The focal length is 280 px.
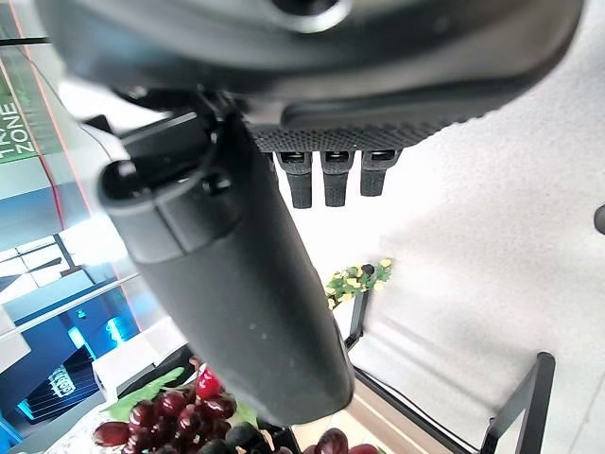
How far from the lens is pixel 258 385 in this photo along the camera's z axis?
0.07 metres

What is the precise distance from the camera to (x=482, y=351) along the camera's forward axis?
27.24 inches

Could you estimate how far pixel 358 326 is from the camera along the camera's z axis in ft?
2.94

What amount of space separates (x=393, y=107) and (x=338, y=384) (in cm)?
7.8

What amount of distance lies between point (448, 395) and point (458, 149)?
27.30 inches

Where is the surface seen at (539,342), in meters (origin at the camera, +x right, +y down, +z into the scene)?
(0.509, 0.231, 0.600)

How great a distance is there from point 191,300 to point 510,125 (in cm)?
60.7

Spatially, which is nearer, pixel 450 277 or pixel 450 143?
pixel 450 143

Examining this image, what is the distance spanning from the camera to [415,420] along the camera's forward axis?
543 millimetres

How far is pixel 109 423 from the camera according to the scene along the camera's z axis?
0.822 feet

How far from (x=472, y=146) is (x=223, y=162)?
23.78 inches

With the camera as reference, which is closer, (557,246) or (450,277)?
(557,246)

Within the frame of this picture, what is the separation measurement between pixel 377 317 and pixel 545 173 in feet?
1.82

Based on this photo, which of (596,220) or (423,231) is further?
(423,231)

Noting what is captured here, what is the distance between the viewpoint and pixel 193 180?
0.170ft

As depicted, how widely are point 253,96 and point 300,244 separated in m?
0.04

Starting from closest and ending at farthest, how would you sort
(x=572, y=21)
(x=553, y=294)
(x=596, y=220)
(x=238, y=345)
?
(x=572, y=21) < (x=238, y=345) < (x=596, y=220) < (x=553, y=294)

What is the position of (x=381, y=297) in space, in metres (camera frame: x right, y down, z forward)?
(0.235, 0.182, 0.824)

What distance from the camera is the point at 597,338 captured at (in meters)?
0.53

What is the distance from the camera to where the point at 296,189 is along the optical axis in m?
0.17

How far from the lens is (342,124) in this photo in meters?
0.06

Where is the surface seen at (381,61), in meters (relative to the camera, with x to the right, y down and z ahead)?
(0.013, -0.027, 0.044)

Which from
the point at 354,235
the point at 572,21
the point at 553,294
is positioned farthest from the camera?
the point at 354,235
